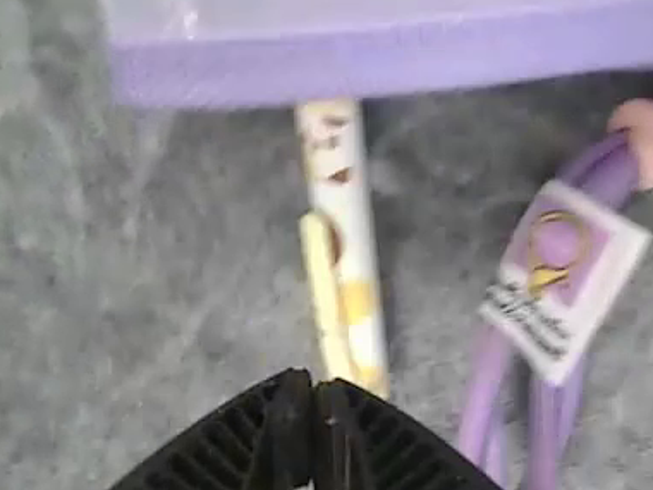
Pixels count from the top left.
Tell me the distance between the camera and the spot at pixel 35,42.
(A) 8.2 inches (B) 3.9 inches (C) 5.7 inches
(C) 5.7 inches
Is the distance from the camera to the spot at pixel 128,293 smaller than the distance from the camera to the pouch @ 500,21?
(A) No (B) Yes
(A) No
quick q: the spot at pixel 547,140 under 8 inches from the cam?
(A) Yes (B) No
(A) Yes
How far is the pencil @ 332,253 from me, looking through this camera?
(A) 5.9 inches (B) 11.4 inches (C) 3.0 inches (D) 22.2 inches
(A) 5.9 inches
What distance separates the spot at pixel 318,248 from the camera?
(A) 5.9 inches (B) 3.5 inches (C) 9.7 inches (D) 16.2 inches
(A) 5.9 inches
I'm wondering how far the pouch @ 500,21 is from the pencil @ 332,253.
(A) 2.1 inches (B) 4.3 inches (C) 0.5 inches (D) 1.0 inches
(A) 2.1 inches
Estimate the distance between the camera and the spot at pixel 301,24.
(A) 3.0 inches (B) 5.4 inches (C) 9.5 inches (D) 16.7 inches
(B) 5.4 inches
